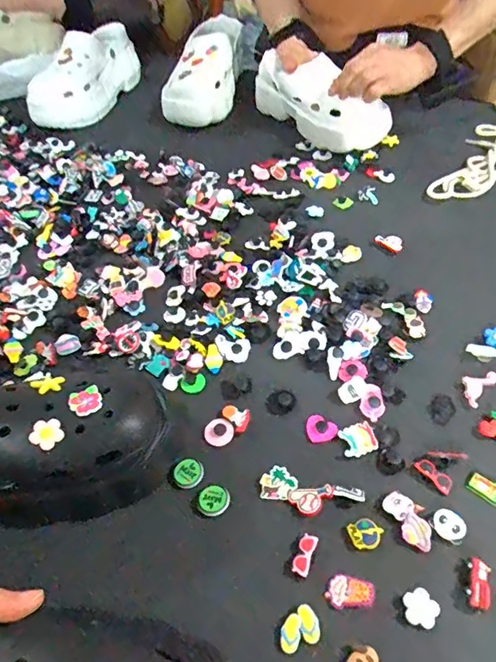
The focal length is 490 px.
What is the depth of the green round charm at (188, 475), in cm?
42.5
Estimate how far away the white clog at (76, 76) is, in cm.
88.9
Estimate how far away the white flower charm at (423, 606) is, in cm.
34.4
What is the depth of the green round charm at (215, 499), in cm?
40.8
